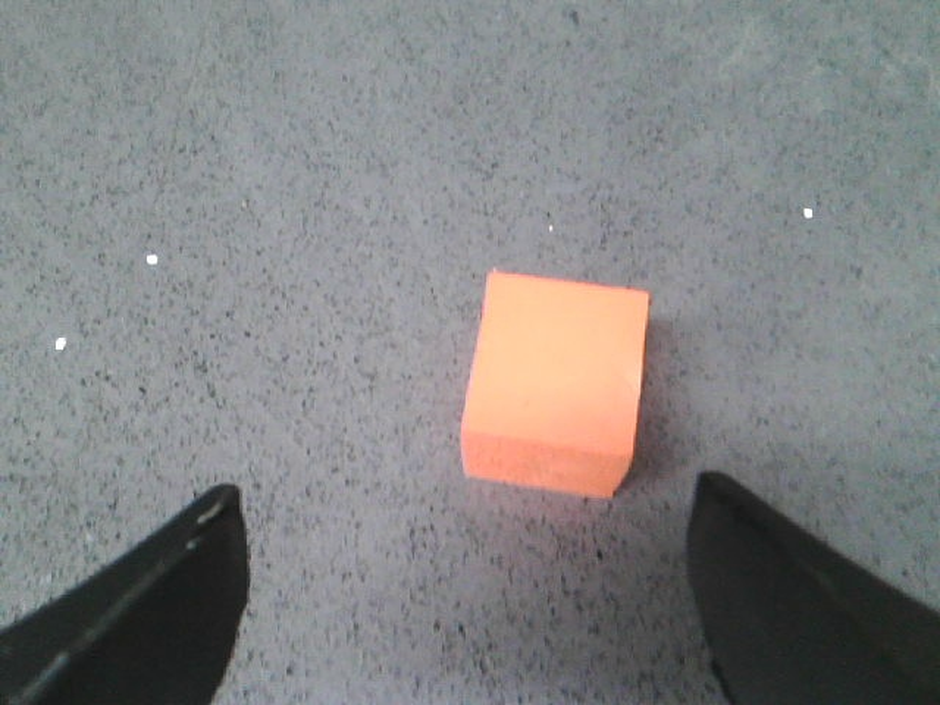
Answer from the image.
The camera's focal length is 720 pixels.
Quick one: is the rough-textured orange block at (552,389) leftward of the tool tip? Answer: No
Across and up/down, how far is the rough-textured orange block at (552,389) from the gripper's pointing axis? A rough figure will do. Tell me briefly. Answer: It's 3 centimeters to the right and 3 centimeters down.
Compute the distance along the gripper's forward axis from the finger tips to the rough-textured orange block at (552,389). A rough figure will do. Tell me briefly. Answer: It's 13 centimeters.
